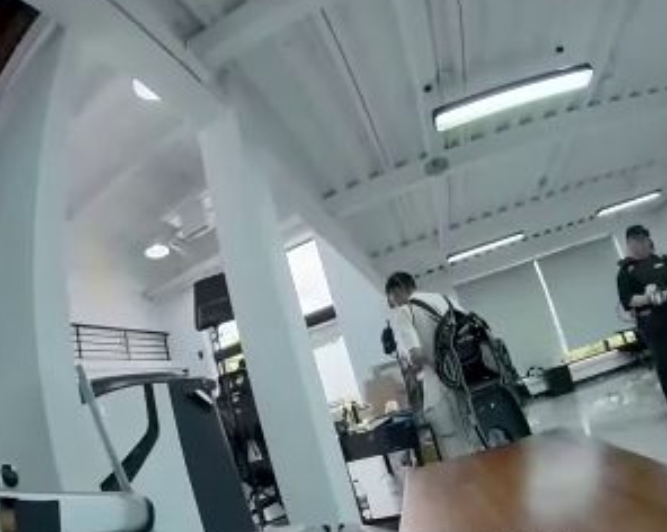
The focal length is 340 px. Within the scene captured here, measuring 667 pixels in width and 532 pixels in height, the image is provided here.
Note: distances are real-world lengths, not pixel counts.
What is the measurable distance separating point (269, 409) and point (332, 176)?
229.8cm

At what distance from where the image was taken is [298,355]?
1.33 metres

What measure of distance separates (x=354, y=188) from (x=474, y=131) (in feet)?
3.88

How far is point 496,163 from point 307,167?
2.03 metres

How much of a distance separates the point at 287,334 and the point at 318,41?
5.494 feet

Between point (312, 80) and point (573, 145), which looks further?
point (573, 145)

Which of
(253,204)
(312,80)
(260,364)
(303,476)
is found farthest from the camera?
(312,80)

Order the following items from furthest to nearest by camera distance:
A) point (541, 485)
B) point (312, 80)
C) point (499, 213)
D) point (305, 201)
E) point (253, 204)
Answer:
point (499, 213) > point (305, 201) > point (312, 80) > point (253, 204) > point (541, 485)

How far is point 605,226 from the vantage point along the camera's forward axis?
4.51 meters

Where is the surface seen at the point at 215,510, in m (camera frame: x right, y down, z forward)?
(-0.469, 0.917, 1.039)

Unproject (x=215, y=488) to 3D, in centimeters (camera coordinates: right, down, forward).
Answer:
(-48.0, 85.5, 110.5)

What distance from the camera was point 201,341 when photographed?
723.7 centimetres

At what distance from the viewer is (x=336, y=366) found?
6641mm

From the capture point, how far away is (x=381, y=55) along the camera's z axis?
2.08 metres

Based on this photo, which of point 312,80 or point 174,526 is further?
point 312,80

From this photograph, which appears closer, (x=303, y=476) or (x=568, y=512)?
(x=568, y=512)

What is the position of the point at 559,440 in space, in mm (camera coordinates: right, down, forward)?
(734, 515, 864)

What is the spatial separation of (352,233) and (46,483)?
148.44 inches

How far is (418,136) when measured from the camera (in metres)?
2.90

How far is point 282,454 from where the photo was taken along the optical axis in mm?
1206

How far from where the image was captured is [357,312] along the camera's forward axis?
646.6 cm

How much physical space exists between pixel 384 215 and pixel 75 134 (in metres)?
3.94

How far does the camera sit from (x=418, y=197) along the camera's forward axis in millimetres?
3823
